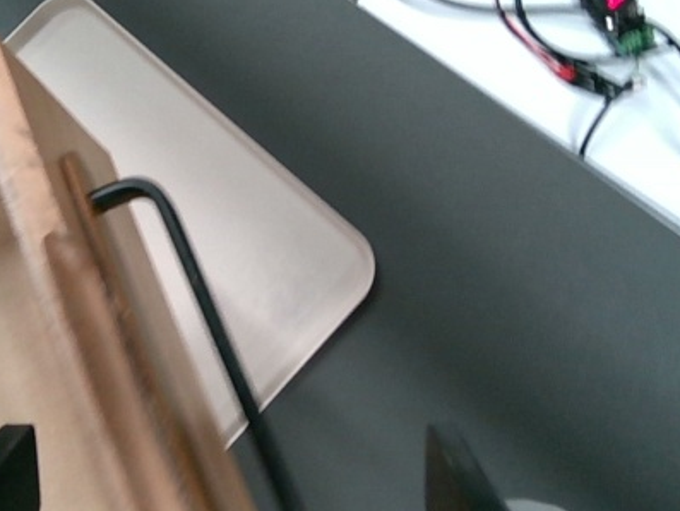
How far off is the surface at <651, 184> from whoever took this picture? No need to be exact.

Approximately 53 centimetres.

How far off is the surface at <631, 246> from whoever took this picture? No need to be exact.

Approximately 52 centimetres.

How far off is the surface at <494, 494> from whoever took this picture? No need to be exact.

Approximately 12 centimetres.

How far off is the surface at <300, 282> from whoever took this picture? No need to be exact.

Approximately 52 centimetres.

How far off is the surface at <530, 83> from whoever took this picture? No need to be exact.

Approximately 54 centimetres.

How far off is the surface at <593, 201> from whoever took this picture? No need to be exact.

Approximately 53 centimetres.

